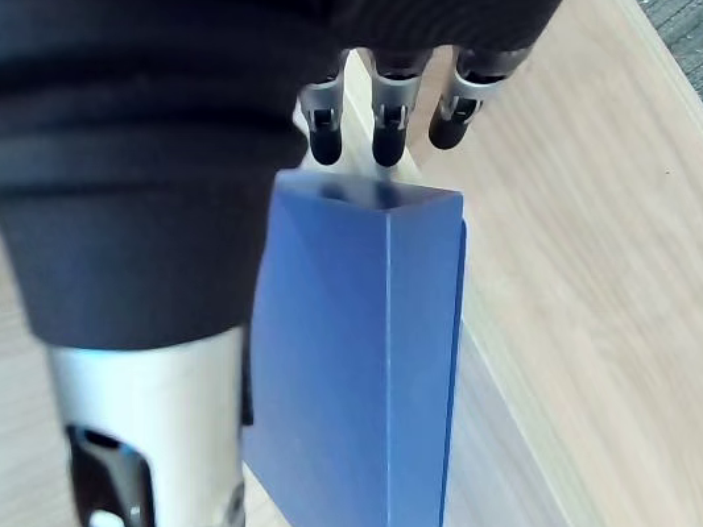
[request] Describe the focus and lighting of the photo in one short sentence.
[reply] The photo is brightly lit but somewhat soft, with the nearest robot parts blurred.
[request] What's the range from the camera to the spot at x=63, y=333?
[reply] 6 cm
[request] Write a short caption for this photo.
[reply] Robot hand above a blue object
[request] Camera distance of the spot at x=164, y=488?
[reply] 6 cm
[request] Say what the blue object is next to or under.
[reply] Under the robot's fingertips
